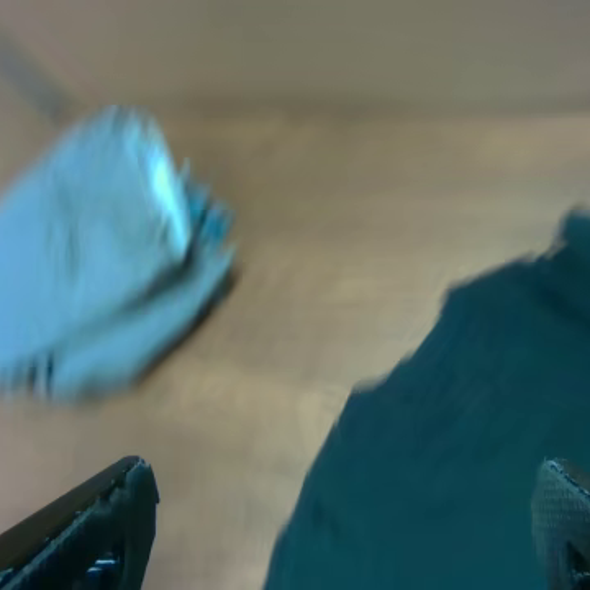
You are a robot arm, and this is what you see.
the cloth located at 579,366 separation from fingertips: 41.4 cm
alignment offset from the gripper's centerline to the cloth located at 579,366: right by 20.1 cm; down by 17.5 cm
